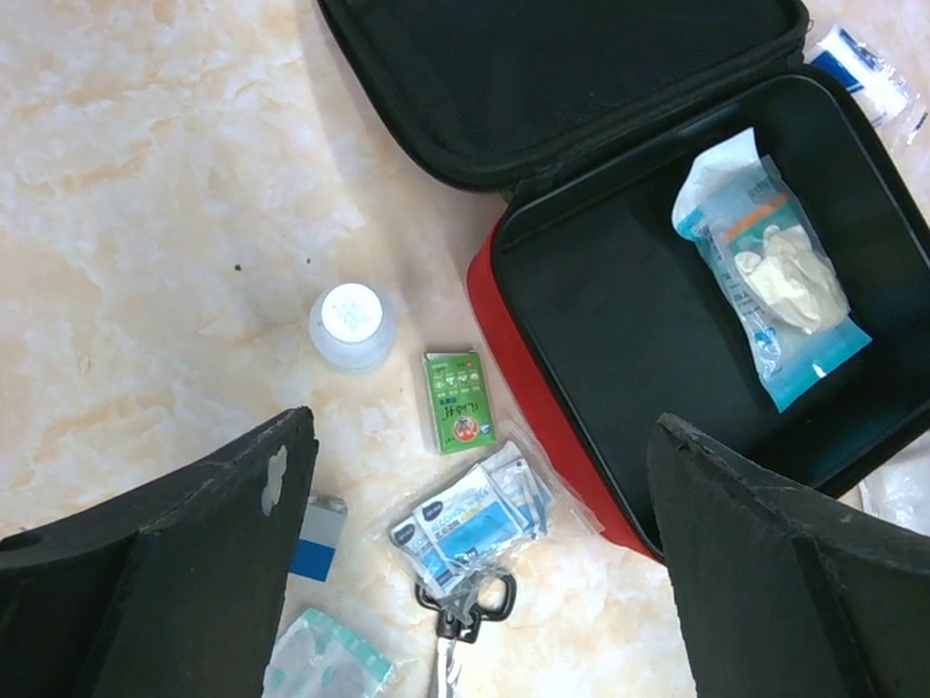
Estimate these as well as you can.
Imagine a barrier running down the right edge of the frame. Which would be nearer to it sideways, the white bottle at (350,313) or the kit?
The kit.
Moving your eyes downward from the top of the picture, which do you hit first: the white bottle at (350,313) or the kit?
The kit.
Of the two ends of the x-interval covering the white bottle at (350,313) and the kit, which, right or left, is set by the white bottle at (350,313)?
Left.
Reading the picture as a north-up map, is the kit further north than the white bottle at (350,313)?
Yes.
